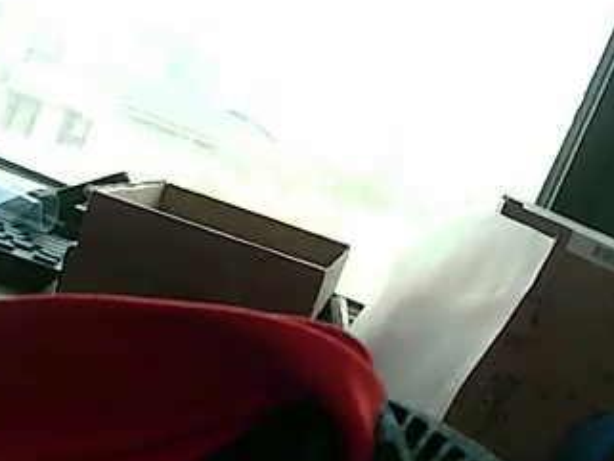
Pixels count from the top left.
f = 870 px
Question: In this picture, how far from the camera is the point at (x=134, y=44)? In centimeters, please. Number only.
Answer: 98.7

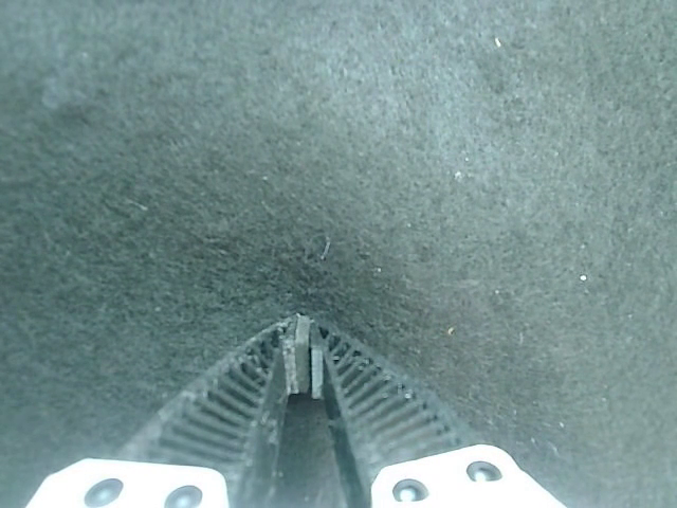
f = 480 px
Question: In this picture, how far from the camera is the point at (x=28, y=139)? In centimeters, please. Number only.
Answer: 12.7

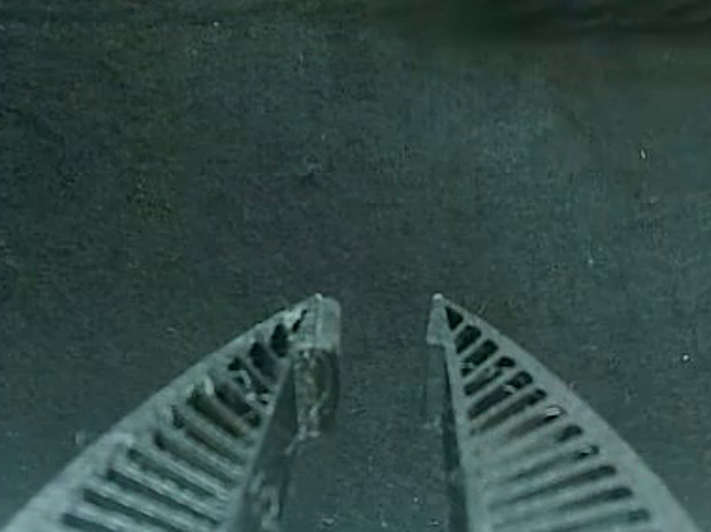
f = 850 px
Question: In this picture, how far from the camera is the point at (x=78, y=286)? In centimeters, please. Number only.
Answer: 25.5

